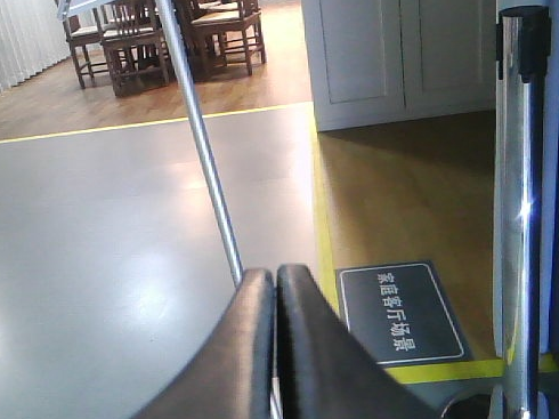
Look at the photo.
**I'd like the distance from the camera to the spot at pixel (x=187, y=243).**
approximately 207.5 centimetres

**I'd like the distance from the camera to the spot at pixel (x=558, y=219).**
approximately 119.2 centimetres

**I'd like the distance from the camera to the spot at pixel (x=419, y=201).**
approximately 211.5 centimetres

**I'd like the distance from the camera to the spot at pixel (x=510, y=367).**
approximately 110.4 centimetres

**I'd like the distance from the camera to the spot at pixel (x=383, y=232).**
approximately 197.0 centimetres

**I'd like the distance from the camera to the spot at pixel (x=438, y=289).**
approximately 165.3 centimetres

